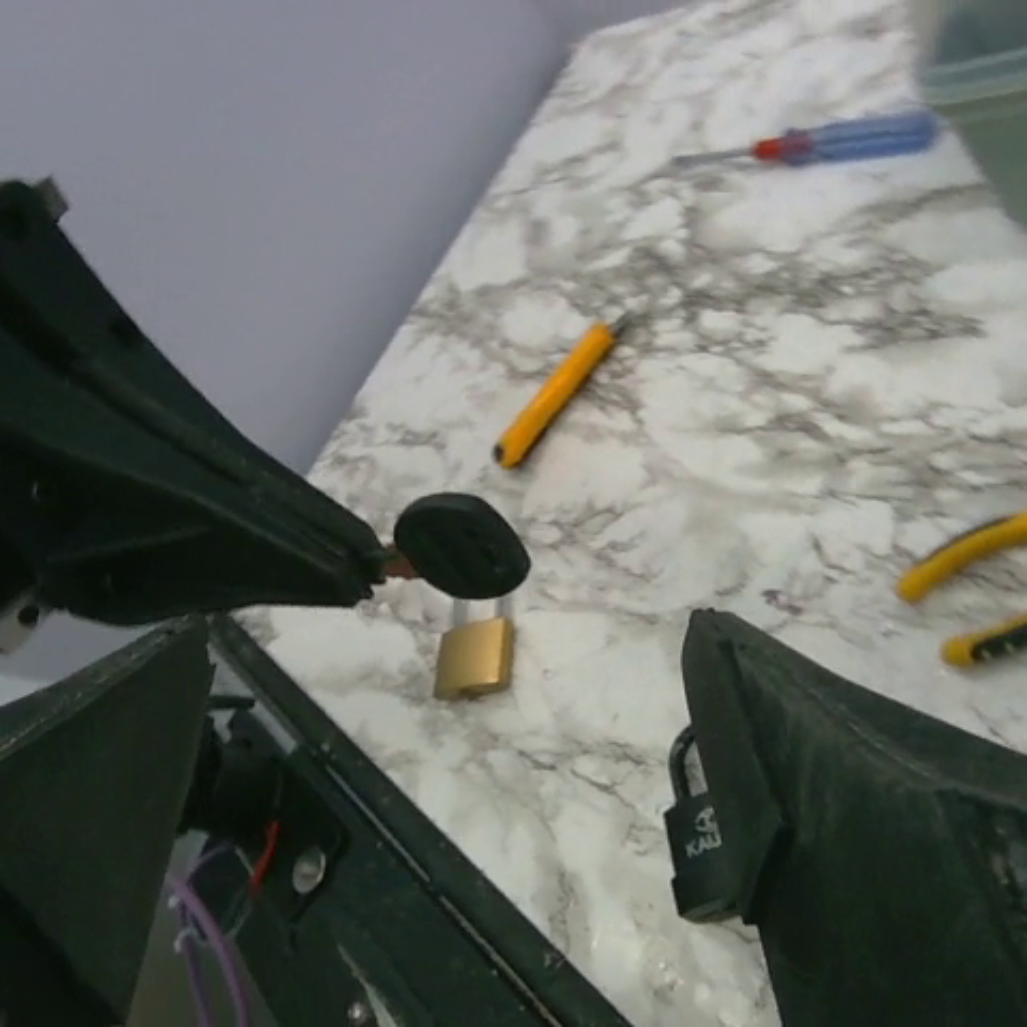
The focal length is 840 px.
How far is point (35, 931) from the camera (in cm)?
8.7
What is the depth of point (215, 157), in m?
0.76
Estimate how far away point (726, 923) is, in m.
0.37
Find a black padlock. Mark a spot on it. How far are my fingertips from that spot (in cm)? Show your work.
Where the fingertips would meet: pixel (452, 629), depth ≈ 14.9 cm
Black padlock: pixel (704, 897), depth ≈ 35.3 cm
Forward = object depth - fingertip depth = 35.3 - 14.9 = 20.4 cm
Right of the fingertips ≈ 9.9 cm
Down from the fingertips ≈ 14.1 cm
Total distance = √(forward² + right² + down²) = √(20.4² + 9.9² + 14.1²) = 26.7 cm
